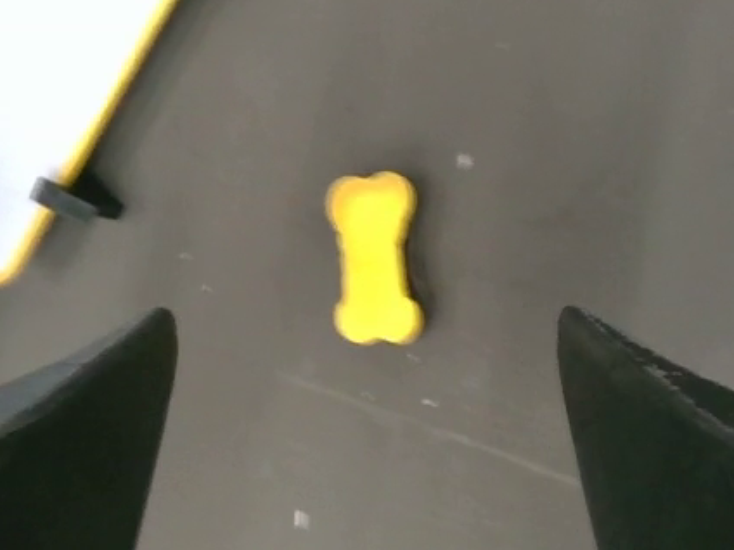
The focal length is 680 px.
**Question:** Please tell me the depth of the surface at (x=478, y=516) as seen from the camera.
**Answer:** 294 mm

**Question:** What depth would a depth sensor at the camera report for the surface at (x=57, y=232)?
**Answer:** 395 mm

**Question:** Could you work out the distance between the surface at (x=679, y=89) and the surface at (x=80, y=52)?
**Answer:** 277 mm

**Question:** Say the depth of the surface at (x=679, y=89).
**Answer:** 254 mm

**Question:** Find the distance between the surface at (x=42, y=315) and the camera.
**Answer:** 401 mm

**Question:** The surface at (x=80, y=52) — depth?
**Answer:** 331 mm

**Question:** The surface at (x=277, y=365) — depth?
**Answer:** 335 mm

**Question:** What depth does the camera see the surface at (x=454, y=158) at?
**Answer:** 293 mm

